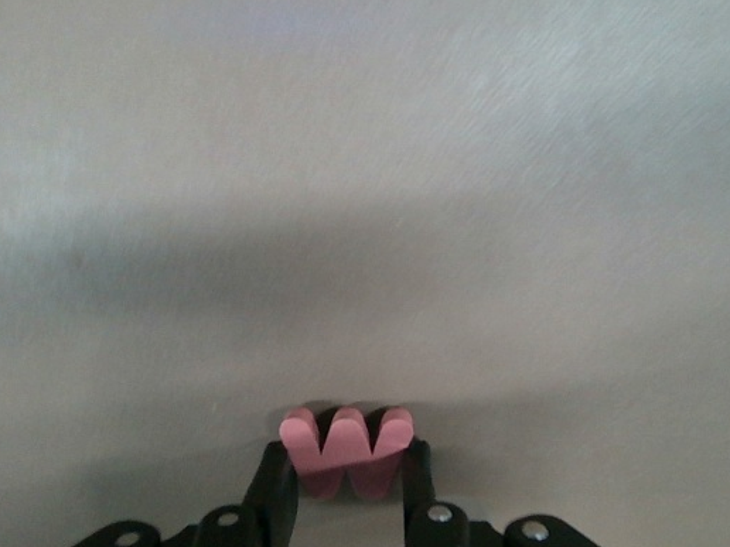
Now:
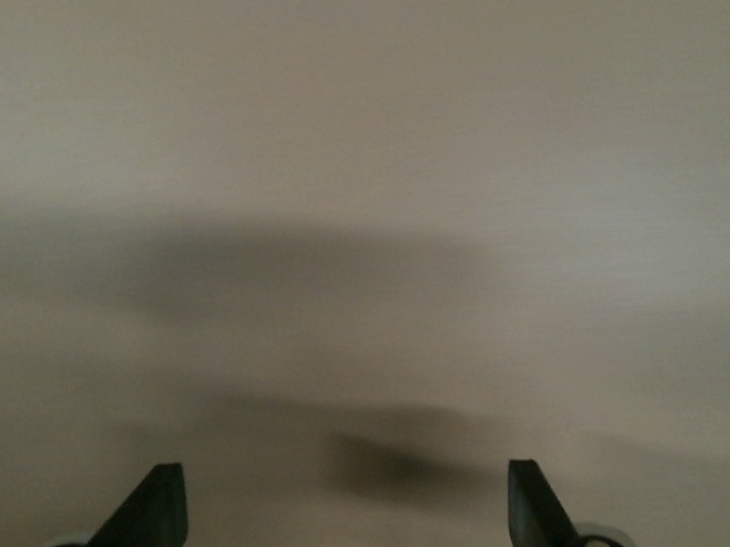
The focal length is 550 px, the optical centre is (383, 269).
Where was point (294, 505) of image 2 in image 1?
[261, 256]
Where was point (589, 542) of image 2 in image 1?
on the gripper
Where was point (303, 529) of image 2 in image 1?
[284, 283]
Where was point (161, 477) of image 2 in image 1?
on the gripper
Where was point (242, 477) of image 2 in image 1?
[181, 247]
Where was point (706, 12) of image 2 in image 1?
out of view
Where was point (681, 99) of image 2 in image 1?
out of view
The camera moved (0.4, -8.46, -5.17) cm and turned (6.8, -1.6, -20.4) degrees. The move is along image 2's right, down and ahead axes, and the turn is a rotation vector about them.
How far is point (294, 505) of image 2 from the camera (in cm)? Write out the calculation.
In image 1: (261, 256)
Lens distortion: small
Without the rotation = (261, 256) rotated by (-6.8, 1.6, 20.4) degrees = (277, 281)
Disparity in y = 281 − 505 = -224 px
Pixels from centre = 281 − 269 = 12 px
Depth = (focal length × move down − pixels from centre × move ahead) ÷ disparity = (550 × (-8.46) − 12 × (-5.17)) ÷ (-224) = (-4653 − (-62.04)) ÷ (-224) = -4590.96 ÷ (-224) = 20.5 cm
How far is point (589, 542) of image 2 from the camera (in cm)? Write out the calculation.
In image 1: it moves with the camera, so can't triangulate
Depth by eye ≈ 10.6 cm
